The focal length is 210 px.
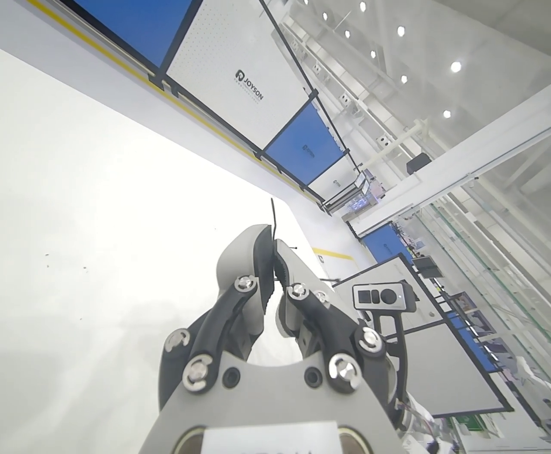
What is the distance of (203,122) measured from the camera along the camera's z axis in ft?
6.526

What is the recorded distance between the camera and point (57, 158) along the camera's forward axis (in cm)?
22.3

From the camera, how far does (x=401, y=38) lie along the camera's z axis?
3868 millimetres

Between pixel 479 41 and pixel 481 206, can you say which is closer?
pixel 479 41

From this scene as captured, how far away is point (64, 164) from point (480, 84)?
533.7 centimetres

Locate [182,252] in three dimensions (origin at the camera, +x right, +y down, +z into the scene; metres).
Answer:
(-0.136, 0.017, 0.286)

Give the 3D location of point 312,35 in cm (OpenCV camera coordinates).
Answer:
(103.5, -546.6, 508.1)

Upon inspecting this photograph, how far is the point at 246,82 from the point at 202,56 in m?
0.418

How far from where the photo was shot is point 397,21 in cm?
373.1

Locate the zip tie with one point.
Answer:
(274, 218)

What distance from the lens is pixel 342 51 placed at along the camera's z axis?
16.444ft

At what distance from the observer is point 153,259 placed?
0.248 meters

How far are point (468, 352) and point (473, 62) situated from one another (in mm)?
4752

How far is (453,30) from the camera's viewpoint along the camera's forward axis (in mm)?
3015

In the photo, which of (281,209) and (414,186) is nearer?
(281,209)

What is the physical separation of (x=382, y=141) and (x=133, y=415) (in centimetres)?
584.3

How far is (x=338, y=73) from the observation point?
5.177m

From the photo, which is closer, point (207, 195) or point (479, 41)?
point (207, 195)
